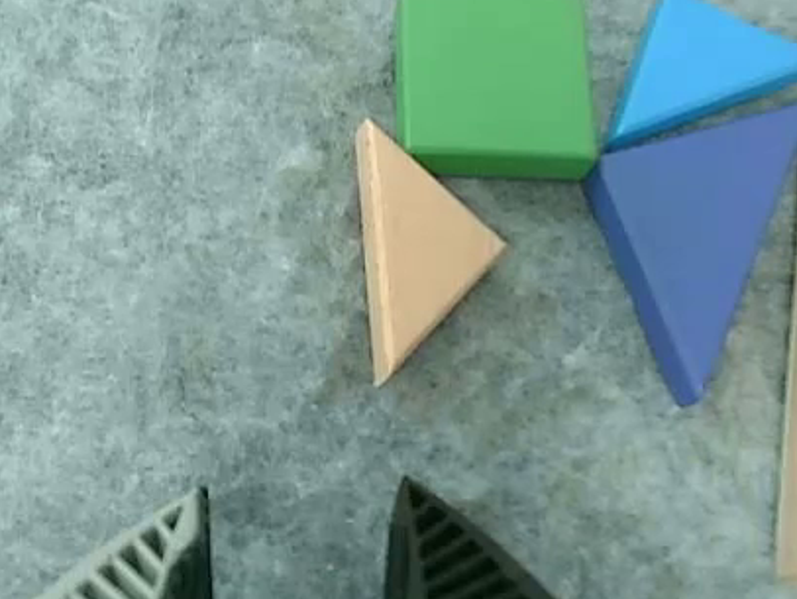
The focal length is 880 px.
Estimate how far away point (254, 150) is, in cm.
16.4
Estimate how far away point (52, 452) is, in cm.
14.8
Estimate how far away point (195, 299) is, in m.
0.157
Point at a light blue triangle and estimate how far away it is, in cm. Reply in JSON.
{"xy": [705, 61], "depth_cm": 16.8}
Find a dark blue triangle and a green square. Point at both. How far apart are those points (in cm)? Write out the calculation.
Dark blue triangle: pixel (684, 203), depth ≈ 16.2 cm
Green square: pixel (495, 101), depth ≈ 16.1 cm
Difference in the image plane ≈ 3.9 cm
Depth difference = 16.2 − 16.1 = 0.1 cm
Total distance = √(difference in the image plane² + depth difference²) = √(3.9² + 0.1²) = 3.9 cm
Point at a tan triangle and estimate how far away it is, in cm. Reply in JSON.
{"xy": [430, 248], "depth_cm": 15.3}
